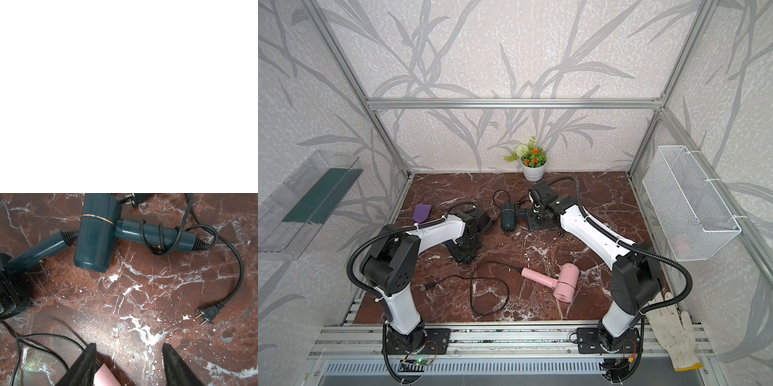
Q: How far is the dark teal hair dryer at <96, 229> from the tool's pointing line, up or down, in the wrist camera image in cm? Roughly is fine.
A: up by 7
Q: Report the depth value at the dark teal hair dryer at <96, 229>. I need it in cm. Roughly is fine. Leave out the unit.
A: 19
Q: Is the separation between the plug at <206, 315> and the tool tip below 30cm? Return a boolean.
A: True
